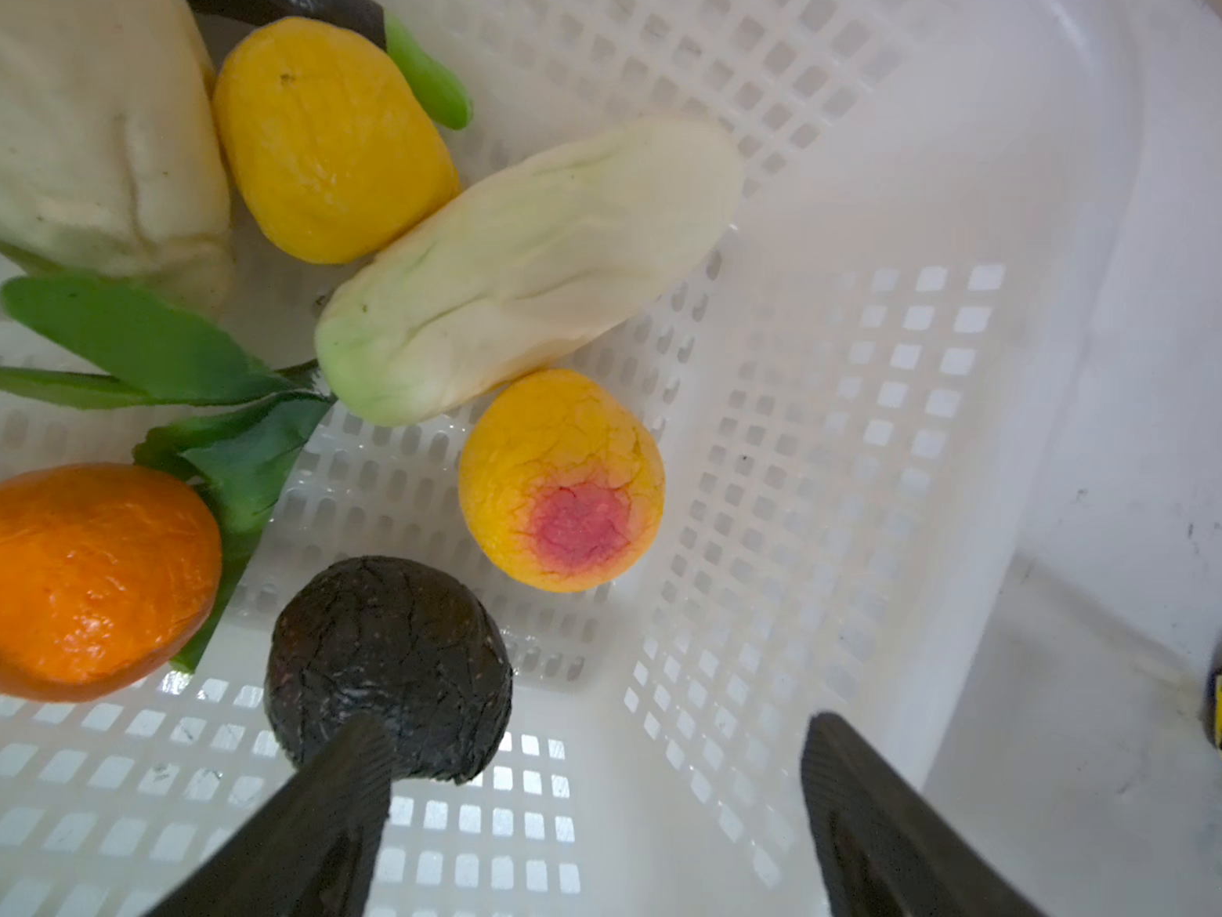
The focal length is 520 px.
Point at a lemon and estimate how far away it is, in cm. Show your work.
Position in the image: (332, 139)
Edge pixels: (237, 185), (409, 87)
Apparent span = √((409 − 237)² + (185 − 87)²) = 198 px
Real span ≈ 4.7 cm
Depth = focal length × real span / apparent span = 520 × 4.7 / 198 = 12.3 cm
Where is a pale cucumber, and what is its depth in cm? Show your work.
Position in the image: (524, 269)
Edge pixels: (328, 380), (735, 146)
Apparent span = √((735 − 328)² + (380 − 146)²) = 469 px
Real span ≈ 12.6 cm
Depth = focal length × real span / apparent span = 520 × 12.6 / 469 = 14.0 cm
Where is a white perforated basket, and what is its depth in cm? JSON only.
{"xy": [824, 465], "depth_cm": 16.1}
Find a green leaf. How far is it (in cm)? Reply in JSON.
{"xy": [132, 343], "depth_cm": 11.1}
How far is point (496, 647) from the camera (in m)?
0.166
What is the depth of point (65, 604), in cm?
12.2
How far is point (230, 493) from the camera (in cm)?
15.5
